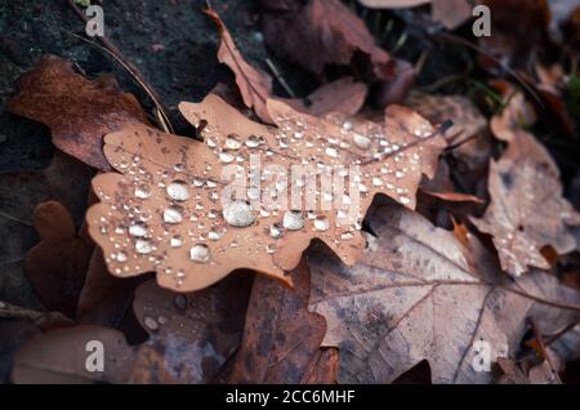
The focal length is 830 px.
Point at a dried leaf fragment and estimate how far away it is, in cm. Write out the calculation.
Pixel: (261, 209)
Edge pixels: (90, 222), (441, 147)
Size in pixels = √((441 − 90)² + (222 − 147)²) = 359 px
Real size ≈ 9.5 cm
Depth = focal length × real size / size in pixels = 830 × 9.5 / 359 = 22.0 cm
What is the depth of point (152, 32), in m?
0.247
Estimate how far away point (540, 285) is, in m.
0.257
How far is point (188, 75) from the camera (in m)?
0.249
